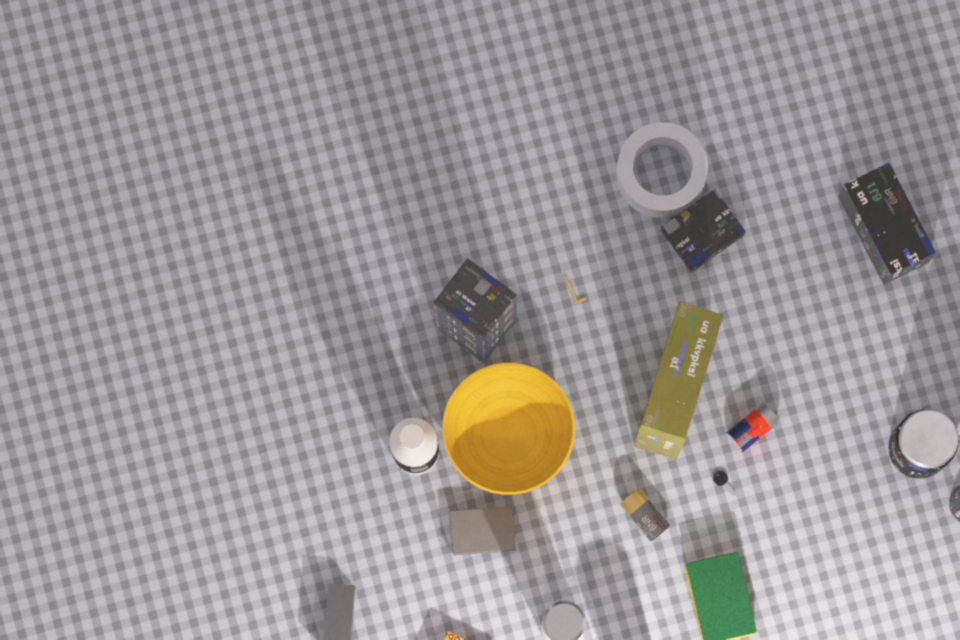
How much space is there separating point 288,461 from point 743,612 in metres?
0.602

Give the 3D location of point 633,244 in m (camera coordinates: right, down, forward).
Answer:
(0.196, -0.096, 4.038)

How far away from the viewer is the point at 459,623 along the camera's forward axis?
3963mm

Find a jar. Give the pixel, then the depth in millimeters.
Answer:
[923, 443], 3886 millimeters

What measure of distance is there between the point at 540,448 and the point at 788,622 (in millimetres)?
379

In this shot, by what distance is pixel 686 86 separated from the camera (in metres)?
4.070

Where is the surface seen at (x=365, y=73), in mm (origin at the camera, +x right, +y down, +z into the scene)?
(-147, -317, 4078)

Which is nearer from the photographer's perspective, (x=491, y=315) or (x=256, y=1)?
(x=491, y=315)

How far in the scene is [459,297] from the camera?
3.825m

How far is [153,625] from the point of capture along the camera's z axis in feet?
13.015

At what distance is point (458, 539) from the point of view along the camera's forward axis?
155.88 inches

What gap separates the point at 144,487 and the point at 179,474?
0.154 feet

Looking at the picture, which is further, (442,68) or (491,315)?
(442,68)

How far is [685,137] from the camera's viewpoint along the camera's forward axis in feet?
13.158

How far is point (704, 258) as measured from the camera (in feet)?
13.143

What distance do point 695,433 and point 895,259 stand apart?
0.333m

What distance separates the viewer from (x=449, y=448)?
3.951 metres
